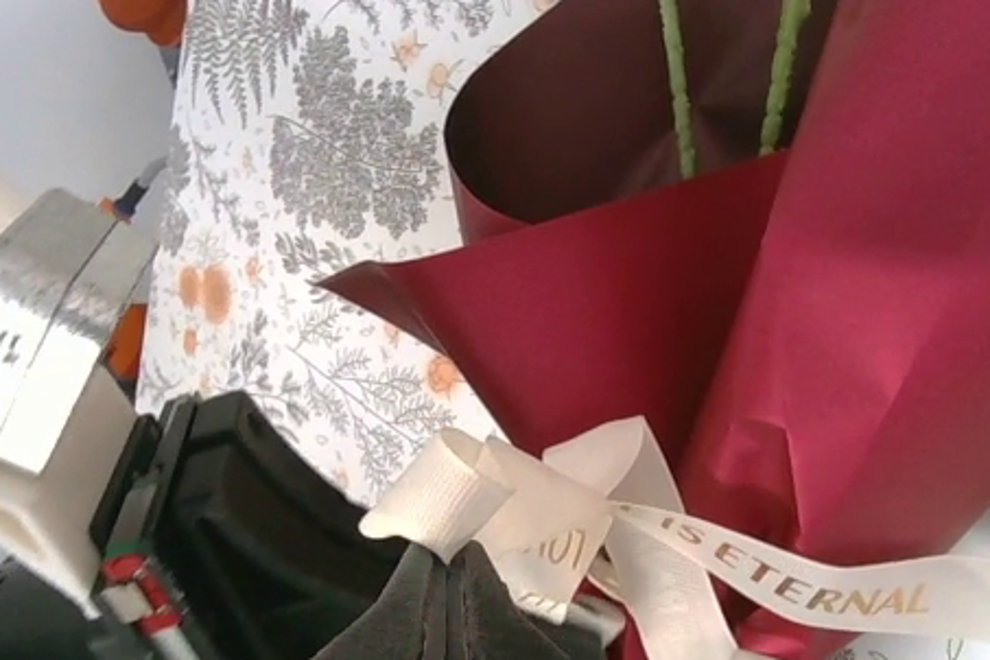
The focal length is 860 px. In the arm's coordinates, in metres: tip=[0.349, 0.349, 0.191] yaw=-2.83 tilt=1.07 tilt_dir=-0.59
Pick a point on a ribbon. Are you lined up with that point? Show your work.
Ribbon: pixel (807, 591)
Where the gripper would land if it went straight down: (765, 492)
Offset right in the image ~ 0.011 m
Offset up in the image ~ -0.024 m
Image right, in the arm's axes = (cos(yaw), sin(yaw)) = (cos(-2.83), sin(-2.83)) = (-0.952, -0.307)
Image up, in the arm's axes = (-sin(yaw), cos(yaw)) = (0.307, -0.952)
Move = offset right * image right + offset up * image up = 0.011 * (-0.952, -0.307) + (-0.024) * (0.307, -0.952) = (-0.018, 0.019) m
New position = tip + move = (0.349, 0.349) + (-0.018, 0.019) = (0.331, 0.368) m
Distance to move = sqrt((-0.018)**2 + 0.019**2) = 0.026 m
Lined up (within 0.02 m)? 0.026 >= 0.02, so no
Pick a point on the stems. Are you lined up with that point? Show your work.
Stems: pixel (676, 55)
Where the gripper would land if it went straight down: (765, 492)
Offset right in the image ~ -0.050 m
Offset up in the image ~ 0.125 m
Image right, in the arm's axes = (cos(yaw), sin(yaw)) = (cos(-2.83), sin(-2.83)) = (-0.952, -0.307)
Image up, in the arm's axes = (-sin(yaw), cos(yaw)) = (0.307, -0.952)
Move = offset right * image right + offset up * image up = -0.050 * (-0.952, -0.307) + 0.125 * (0.307, -0.952) = (0.086, -0.104) m
New position = tip + move = (0.349, 0.349) + (0.086, -0.104) = (0.435, 0.245) m
Distance to move = sqrt(0.086**2 + (-0.104)**2) = 0.135 m
Lined up (within 0.02 m)? 0.135 >= 0.02, so no
